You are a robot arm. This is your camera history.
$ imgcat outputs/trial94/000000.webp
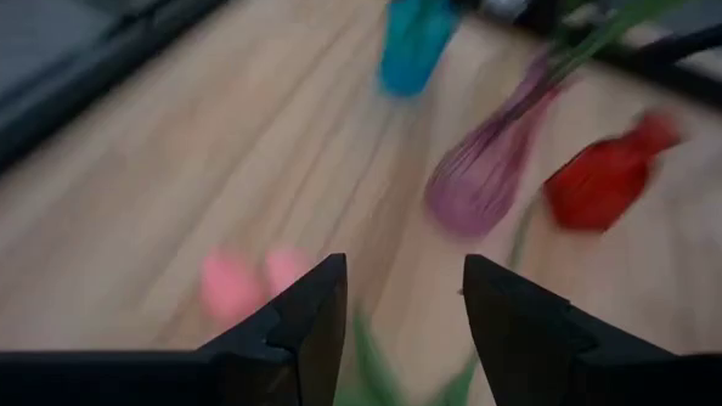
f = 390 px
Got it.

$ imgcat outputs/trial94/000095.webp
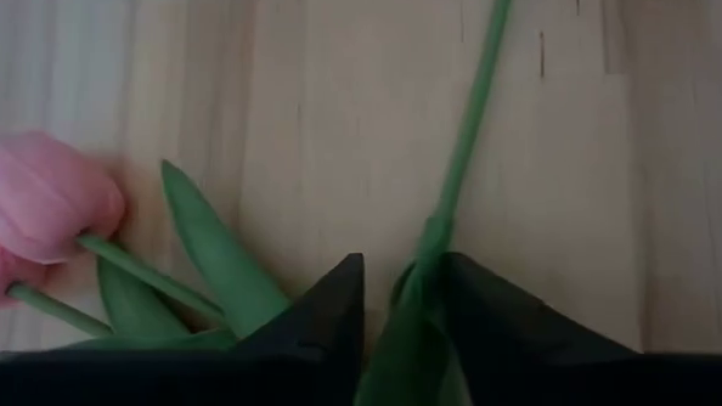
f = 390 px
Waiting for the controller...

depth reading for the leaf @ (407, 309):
0.103 m
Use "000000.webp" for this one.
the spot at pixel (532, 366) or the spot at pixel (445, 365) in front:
The spot at pixel (532, 366)
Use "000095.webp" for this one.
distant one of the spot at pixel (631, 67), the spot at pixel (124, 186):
The spot at pixel (124, 186)
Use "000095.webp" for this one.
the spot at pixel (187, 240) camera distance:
0.120 m
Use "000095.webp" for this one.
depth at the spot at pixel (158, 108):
0.141 m
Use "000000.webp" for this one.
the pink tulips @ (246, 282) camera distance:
0.246 m
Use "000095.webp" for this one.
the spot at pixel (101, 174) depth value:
0.128 m
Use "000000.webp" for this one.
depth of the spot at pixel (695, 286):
0.338 m
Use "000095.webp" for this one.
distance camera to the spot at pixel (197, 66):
0.139 m
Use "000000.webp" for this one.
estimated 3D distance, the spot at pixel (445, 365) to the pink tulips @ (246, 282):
0.141 m
